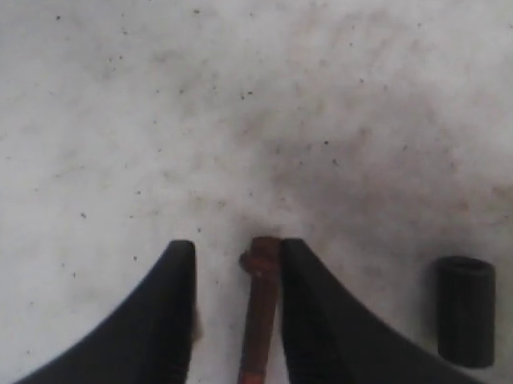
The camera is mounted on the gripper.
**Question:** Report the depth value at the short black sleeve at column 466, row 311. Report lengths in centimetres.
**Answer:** It's 15.7cm away.

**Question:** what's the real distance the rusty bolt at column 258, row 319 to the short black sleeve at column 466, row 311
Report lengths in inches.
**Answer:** About 2.7in, straight-line.

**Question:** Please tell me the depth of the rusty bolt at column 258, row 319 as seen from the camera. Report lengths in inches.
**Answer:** Its depth is about 6.6in.

